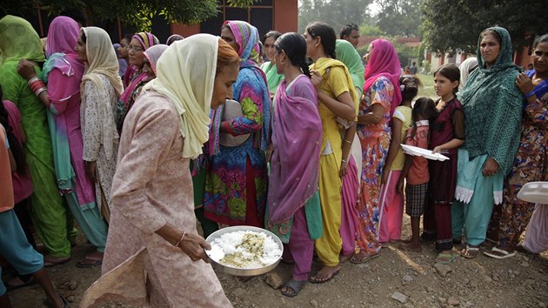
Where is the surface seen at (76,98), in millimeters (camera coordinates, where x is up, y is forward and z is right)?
(455, 2977, -1624)

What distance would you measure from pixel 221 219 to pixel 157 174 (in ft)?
4.85

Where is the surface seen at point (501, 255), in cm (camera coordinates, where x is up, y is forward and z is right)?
(-97, 346, 218)

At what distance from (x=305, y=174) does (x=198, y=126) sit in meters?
1.26

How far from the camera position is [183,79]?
1.56 m

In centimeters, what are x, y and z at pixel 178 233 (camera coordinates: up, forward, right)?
(-34, 153, -40)

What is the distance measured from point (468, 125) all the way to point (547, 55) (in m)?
0.86

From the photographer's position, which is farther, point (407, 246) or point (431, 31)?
point (431, 31)

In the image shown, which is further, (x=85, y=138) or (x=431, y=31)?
(x=431, y=31)

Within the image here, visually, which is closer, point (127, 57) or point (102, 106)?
point (102, 106)

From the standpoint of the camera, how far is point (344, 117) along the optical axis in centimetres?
277

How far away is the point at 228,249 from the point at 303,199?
88 cm

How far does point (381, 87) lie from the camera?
3.12 m

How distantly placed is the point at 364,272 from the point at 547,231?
1.71 metres

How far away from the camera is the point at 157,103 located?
57.6 inches

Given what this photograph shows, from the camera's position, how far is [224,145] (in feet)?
9.24

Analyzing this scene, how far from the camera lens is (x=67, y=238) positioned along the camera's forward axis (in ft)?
10.6

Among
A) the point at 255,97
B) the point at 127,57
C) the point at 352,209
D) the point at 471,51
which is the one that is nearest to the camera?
the point at 255,97

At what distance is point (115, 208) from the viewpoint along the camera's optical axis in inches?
61.4

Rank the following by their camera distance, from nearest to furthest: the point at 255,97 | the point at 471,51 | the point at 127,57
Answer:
the point at 255,97 → the point at 127,57 → the point at 471,51

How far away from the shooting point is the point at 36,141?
115 inches

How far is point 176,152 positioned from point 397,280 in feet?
7.97

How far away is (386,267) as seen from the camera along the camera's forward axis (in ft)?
10.8
